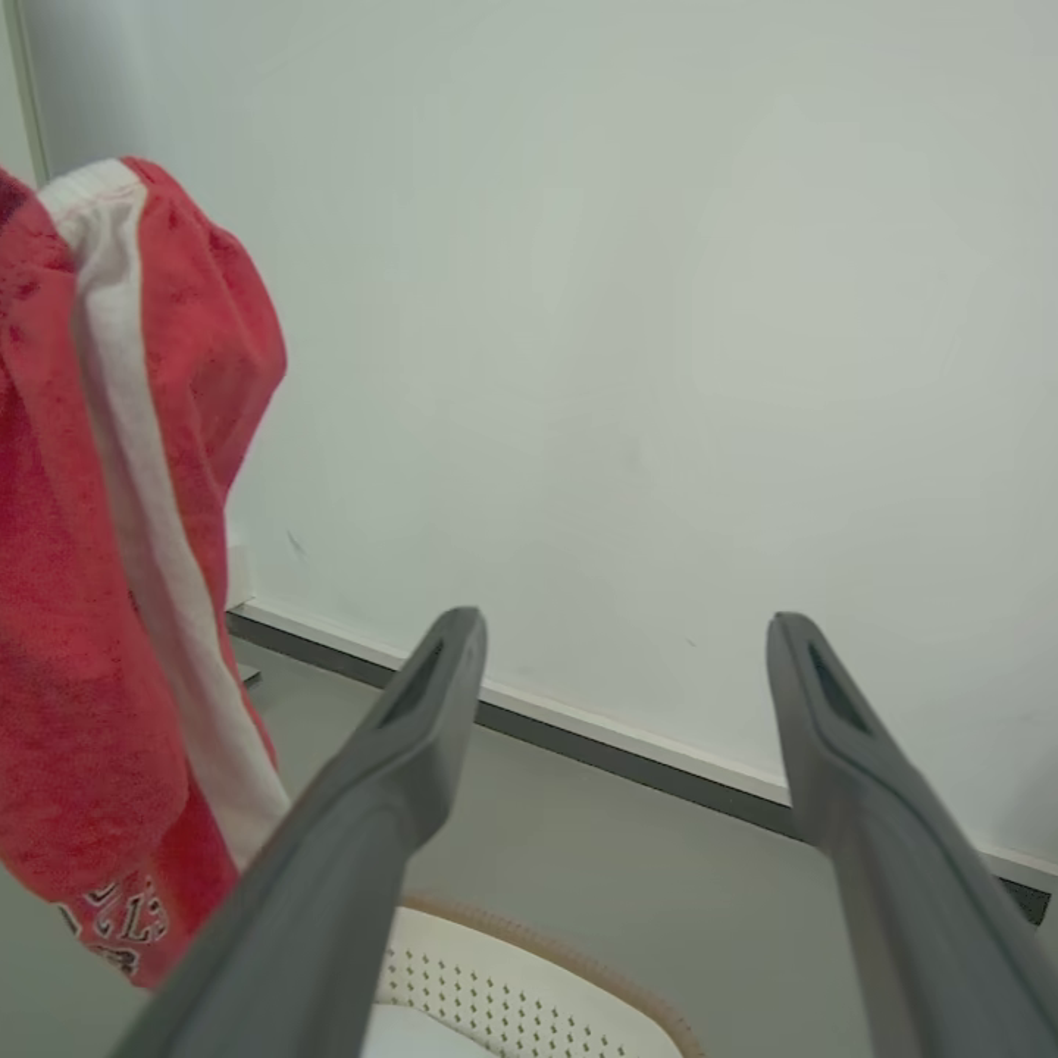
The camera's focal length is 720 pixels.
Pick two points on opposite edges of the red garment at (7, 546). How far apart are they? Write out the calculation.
Actual size ≈ 17.8 cm
Endpoints: (5, 174), (9, 869)
Size in pixels = √((9 - 5)² + (869 - 174)²) = 695 px
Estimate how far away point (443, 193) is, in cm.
64.8
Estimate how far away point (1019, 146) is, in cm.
46.2
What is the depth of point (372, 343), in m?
0.745
